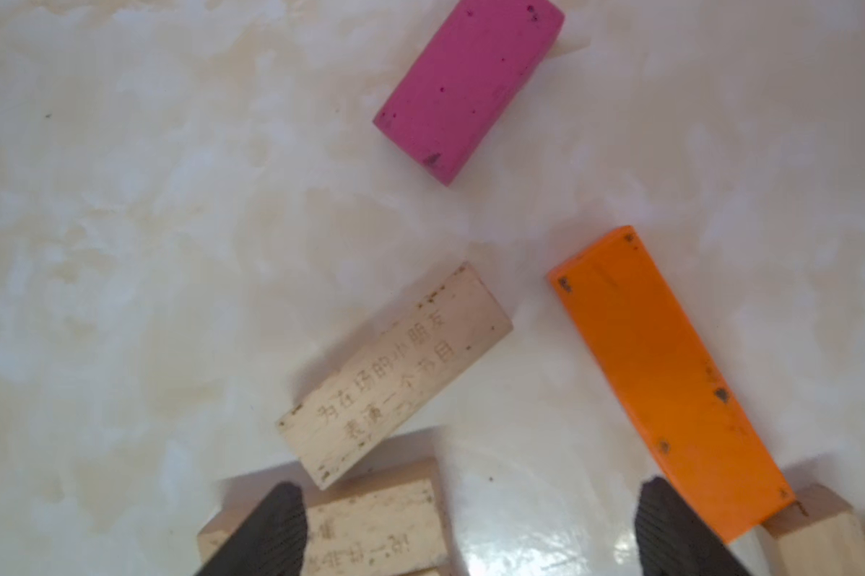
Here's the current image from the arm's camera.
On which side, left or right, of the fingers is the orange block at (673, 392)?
right
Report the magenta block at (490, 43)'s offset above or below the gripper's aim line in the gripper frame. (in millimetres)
up by 70
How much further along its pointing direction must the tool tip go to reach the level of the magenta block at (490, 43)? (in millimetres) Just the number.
93
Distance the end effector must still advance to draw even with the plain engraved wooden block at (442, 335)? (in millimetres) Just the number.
56
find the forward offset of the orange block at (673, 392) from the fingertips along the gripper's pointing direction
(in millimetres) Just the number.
46
